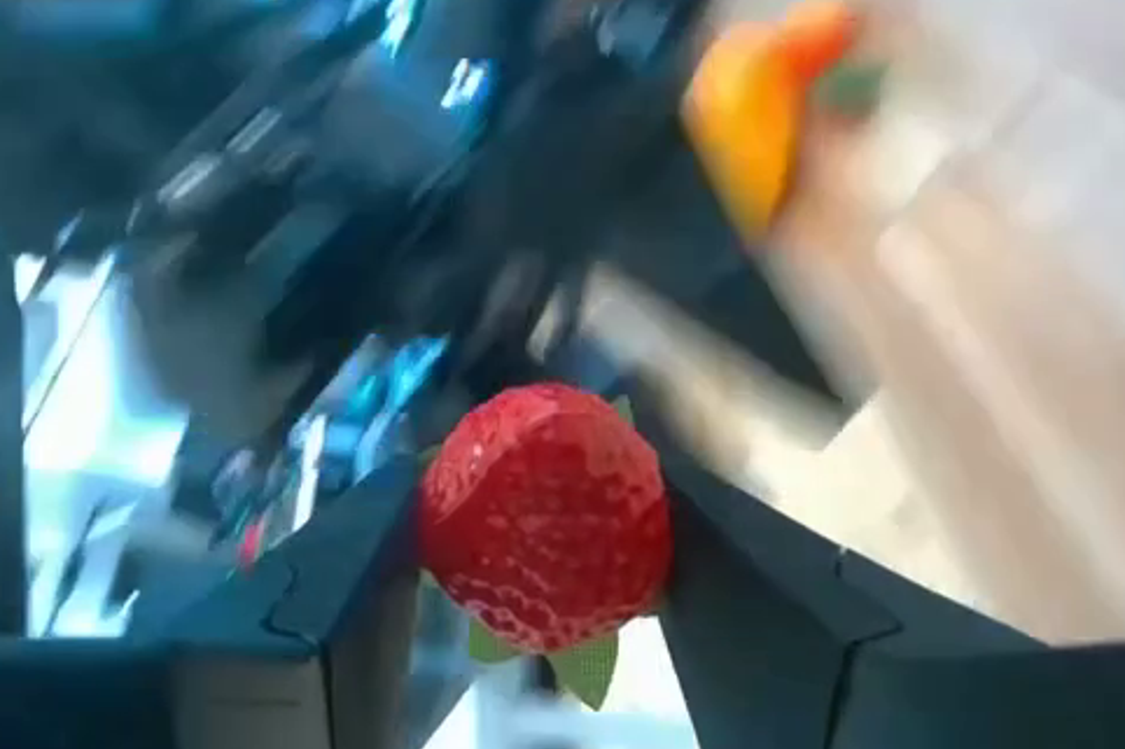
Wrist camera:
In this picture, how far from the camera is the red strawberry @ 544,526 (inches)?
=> I'd estimate 3.4 in.
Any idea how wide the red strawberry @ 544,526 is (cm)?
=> That'd be about 3.0 cm.
